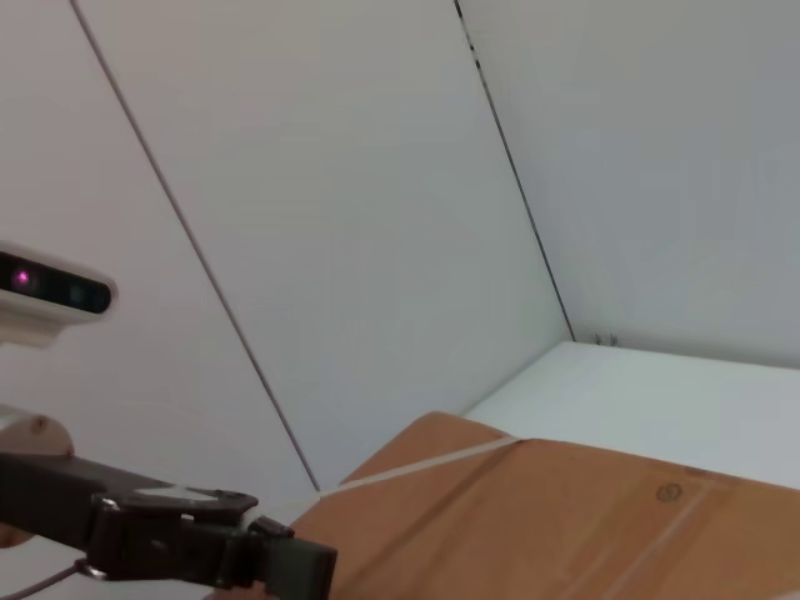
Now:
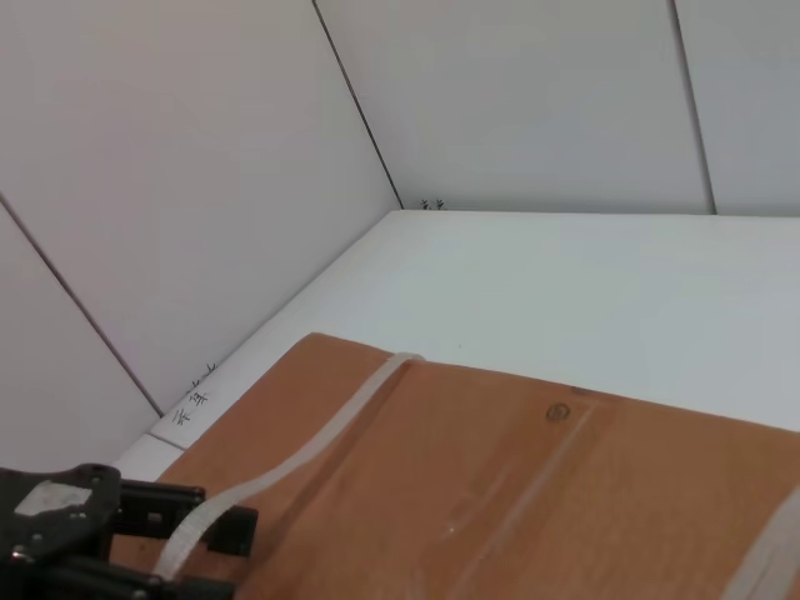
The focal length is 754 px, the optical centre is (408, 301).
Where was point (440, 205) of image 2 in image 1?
[614, 342]
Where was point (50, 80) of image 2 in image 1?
[280, 212]
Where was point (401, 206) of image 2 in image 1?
[573, 339]
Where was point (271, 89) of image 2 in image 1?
[461, 224]
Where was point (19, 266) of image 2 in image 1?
[233, 368]
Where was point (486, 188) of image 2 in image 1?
[662, 328]
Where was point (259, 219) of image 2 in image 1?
[437, 340]
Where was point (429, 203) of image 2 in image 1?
[603, 338]
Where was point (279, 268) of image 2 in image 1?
[450, 387]
